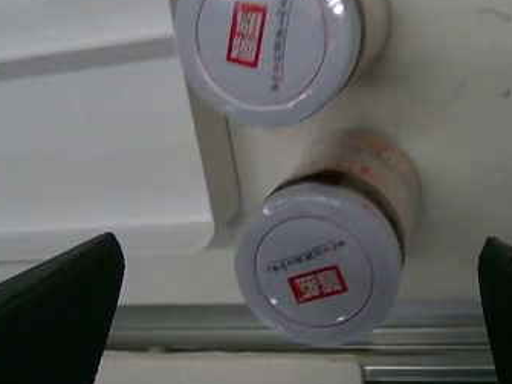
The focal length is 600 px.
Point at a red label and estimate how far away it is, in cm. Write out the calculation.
Position in the image: (248, 13)
Edge pixels: (241, 64), (251, 4)
Apparent size = sqrt((251 - 241)**2 + (64 - 4)**2) = 61 px
Physical size ~ 1.9 cm
Distance = focal length * physical size / apparent size = 600 * 1.9 / 61 = 18.7 cm
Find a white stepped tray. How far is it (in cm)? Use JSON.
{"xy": [16, 120], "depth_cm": 33.0}
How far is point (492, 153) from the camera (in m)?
0.28
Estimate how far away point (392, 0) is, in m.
0.27
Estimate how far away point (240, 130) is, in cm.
30.9
